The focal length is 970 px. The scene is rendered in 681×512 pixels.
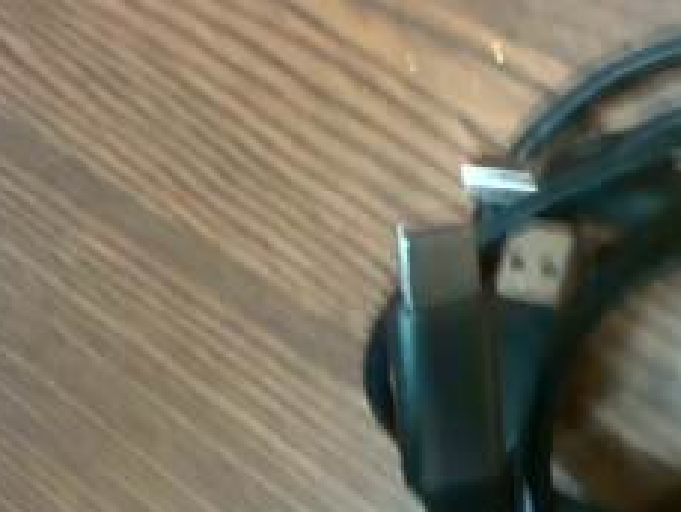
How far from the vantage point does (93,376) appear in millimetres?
247

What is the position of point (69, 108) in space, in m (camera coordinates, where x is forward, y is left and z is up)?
(0.253, 0.064, 0.035)

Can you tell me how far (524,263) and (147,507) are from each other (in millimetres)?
123

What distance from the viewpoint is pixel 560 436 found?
19.3 centimetres

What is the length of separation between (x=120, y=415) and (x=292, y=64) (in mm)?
94

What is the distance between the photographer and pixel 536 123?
197 mm

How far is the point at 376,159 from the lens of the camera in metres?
0.215

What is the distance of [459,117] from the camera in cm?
20.7

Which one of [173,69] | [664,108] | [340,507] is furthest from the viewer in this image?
[173,69]

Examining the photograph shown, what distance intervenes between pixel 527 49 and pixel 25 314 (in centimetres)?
14.2

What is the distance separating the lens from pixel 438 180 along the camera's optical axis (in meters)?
0.208

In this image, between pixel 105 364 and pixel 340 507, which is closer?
pixel 340 507

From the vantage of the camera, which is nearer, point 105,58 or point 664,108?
point 664,108

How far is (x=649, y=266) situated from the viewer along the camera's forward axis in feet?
0.540

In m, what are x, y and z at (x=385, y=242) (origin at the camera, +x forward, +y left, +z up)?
(0.213, -0.010, 0.003)

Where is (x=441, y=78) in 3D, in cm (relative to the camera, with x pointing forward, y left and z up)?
(20.9, -2.2, 3.7)

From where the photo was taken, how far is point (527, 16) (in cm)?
20.1

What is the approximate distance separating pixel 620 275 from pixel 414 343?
0.082 meters

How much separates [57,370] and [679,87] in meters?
0.163

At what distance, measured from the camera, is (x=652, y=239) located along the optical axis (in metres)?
0.161

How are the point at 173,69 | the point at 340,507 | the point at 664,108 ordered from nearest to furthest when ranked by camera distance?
the point at 664,108 → the point at 340,507 → the point at 173,69

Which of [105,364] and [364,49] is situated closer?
[364,49]

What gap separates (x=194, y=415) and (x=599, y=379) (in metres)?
0.097
